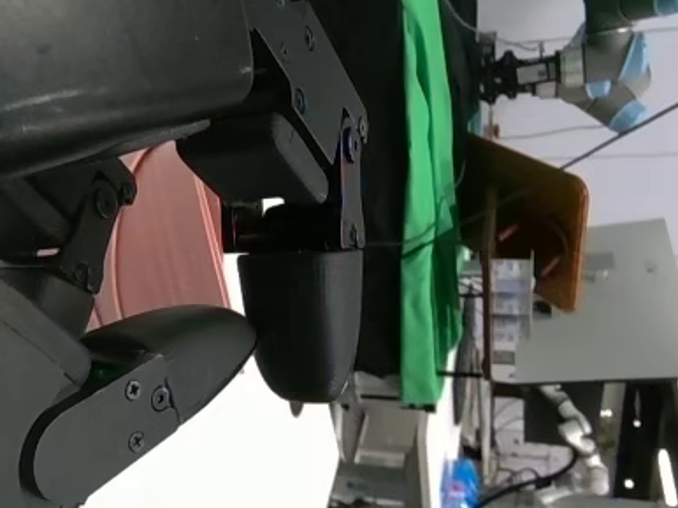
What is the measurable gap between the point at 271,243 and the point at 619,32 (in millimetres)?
1369

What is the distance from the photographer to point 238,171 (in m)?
0.130

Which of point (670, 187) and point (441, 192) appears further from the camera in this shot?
point (670, 187)

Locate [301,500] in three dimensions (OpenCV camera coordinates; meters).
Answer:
(-0.045, 0.290, 0.810)

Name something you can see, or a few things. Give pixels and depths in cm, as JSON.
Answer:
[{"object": "green cloth", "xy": [424, 122], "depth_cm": 108.1}]

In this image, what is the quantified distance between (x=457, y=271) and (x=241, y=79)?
1234 millimetres

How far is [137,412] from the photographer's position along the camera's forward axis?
110 mm

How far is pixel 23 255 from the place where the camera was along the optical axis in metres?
0.122

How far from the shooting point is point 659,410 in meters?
4.786

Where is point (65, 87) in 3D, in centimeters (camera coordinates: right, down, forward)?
(-2.8, -1.7, 6.9)

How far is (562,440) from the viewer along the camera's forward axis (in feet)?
9.307

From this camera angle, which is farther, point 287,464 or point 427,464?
point 427,464

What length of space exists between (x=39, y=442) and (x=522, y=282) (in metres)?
1.074

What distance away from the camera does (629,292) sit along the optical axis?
1.647m

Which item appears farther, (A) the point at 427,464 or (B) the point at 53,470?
(A) the point at 427,464

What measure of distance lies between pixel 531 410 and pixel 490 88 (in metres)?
1.762

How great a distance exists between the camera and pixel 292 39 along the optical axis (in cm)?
12.4

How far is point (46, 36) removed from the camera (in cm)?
6.7
